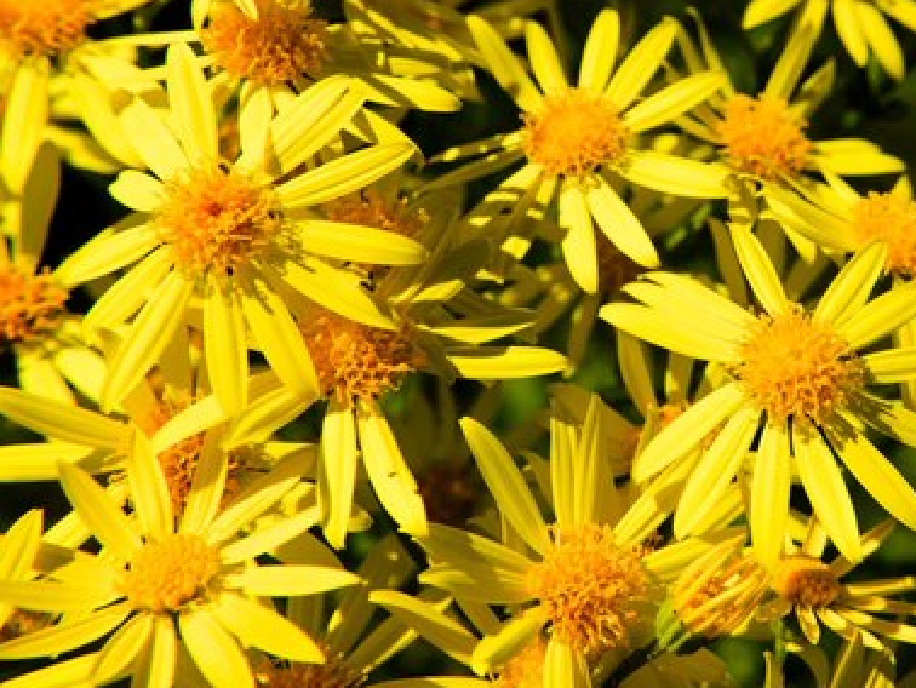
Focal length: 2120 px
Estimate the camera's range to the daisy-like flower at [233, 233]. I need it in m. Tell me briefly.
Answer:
Close to 0.132 m.
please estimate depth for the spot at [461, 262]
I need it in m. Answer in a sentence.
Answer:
I'd say 0.133 m.
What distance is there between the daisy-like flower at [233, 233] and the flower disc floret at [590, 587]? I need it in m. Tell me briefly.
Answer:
0.031 m or so.
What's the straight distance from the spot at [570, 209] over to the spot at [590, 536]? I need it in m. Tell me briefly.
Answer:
About 0.024 m apart.
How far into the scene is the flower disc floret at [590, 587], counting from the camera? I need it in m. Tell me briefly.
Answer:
Maybe 0.131 m.
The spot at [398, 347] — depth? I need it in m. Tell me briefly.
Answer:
Maybe 0.133 m.
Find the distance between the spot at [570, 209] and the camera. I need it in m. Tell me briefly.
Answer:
Depth: 0.147 m.
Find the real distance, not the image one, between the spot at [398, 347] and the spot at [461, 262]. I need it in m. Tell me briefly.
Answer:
Straight line: 0.007 m.
